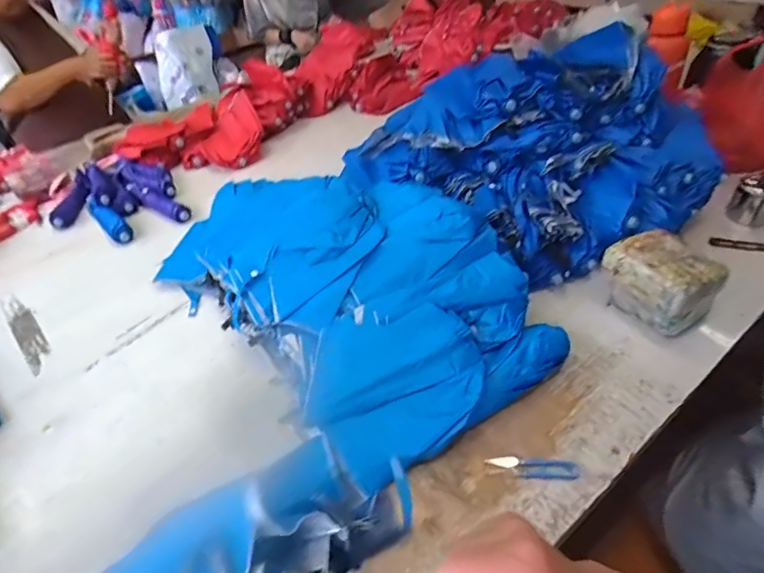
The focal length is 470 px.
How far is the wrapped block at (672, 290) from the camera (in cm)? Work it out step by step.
Endpoints: (606, 250), (708, 312)
True size ≈ 20.4 cm
Size in the image = sqrt((708 - 606)^2 + (312 - 250)^2) = 119 px
Depth = focal length * true size / size in the image = 470 * 20.4 / 119 = 80.6 cm
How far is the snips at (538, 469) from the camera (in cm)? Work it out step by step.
Endpoints: (484, 462), (580, 472)
True size ≈ 13.2 cm
Size in the image = sqrt((580 - 484)^2 + (472 - 462)^2) = 97 px
Depth = focal length * true size / size in the image = 470 * 13.2 / 97 = 64.0 cm
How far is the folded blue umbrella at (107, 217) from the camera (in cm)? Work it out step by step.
Endpoints: (88, 197), (129, 243)
True size ≈ 16.1 cm
Size in the image = sqrt((129 - 88)^2 + (243 - 197)^2) = 62 px
Depth = focal length * true size / size in the image = 470 * 16.1 / 62 = 122.0 cm
